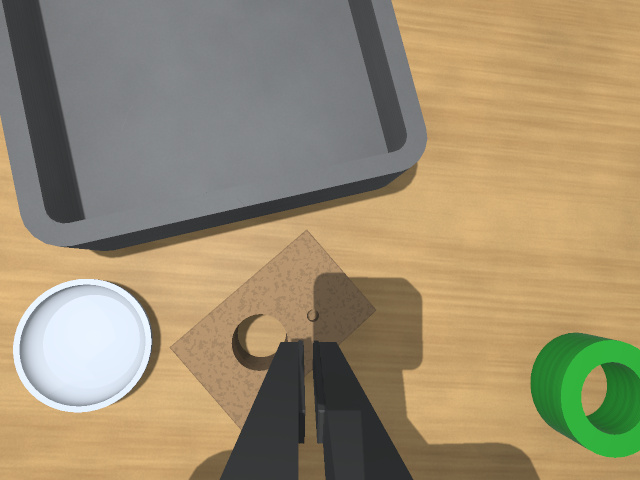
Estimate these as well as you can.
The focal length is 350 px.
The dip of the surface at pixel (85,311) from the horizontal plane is 0 degrees.
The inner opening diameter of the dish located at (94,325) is 5.1 cm.
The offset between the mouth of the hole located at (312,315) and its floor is 0.6 cm.
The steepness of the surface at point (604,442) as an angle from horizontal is 0 degrees.
